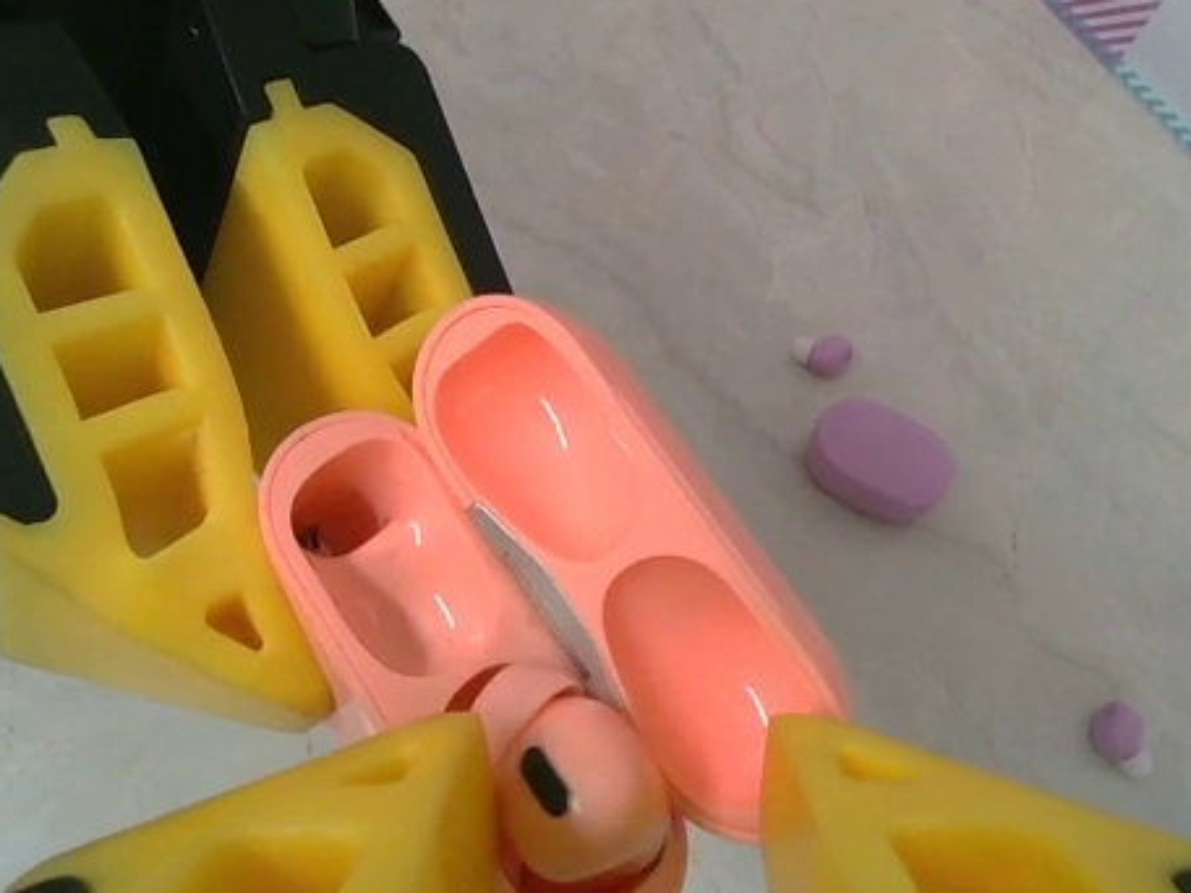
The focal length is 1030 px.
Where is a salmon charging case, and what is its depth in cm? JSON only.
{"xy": [523, 557], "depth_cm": 10.6}
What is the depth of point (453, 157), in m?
0.126
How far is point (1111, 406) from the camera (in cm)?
48.5
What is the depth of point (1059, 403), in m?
0.481
